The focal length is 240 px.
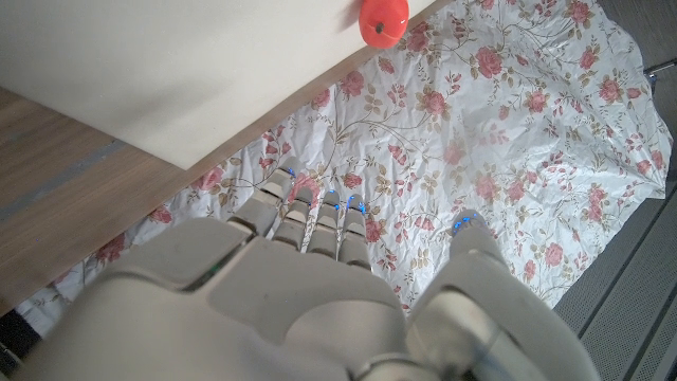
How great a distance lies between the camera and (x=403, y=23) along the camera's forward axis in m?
0.262

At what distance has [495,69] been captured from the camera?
617 mm

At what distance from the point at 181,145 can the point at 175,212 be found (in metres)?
0.250

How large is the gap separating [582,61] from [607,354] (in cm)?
148.3

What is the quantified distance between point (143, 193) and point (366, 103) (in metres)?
0.451

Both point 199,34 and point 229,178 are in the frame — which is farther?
point 229,178

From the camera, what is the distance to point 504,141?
617 millimetres

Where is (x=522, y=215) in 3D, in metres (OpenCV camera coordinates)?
(0.485, 0.041, 0.639)

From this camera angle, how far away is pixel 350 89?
0.553m

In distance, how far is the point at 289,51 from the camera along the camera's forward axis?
0.255 m

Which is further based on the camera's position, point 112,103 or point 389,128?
point 389,128

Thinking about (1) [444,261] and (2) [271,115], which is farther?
(1) [444,261]

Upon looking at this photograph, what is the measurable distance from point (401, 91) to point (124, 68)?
53.6 centimetres

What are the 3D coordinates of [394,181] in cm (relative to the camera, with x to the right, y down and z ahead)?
(12.2, -3.8, 56.0)

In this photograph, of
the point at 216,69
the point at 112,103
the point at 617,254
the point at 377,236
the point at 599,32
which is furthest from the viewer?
the point at 617,254

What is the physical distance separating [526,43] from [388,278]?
75.6 centimetres

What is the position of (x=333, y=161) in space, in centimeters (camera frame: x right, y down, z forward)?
(-2.0, -8.0, 54.4)

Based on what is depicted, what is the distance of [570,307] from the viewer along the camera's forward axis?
1268 millimetres

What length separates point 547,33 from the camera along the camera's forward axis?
71.8cm

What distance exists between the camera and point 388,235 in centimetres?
55.6

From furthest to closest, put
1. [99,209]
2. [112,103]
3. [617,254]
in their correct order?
[617,254], [99,209], [112,103]

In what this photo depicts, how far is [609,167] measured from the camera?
0.707 m

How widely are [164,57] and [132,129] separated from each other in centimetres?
7.2
